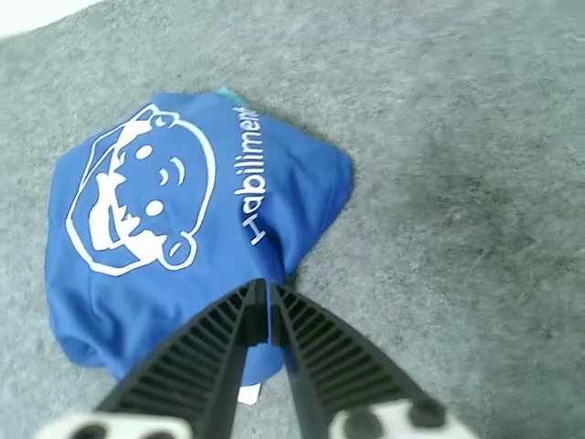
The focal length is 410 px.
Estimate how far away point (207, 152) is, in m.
0.287
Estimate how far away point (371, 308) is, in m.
0.301
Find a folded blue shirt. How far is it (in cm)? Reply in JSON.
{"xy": [183, 228], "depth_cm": 28.5}
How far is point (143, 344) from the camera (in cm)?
29.2
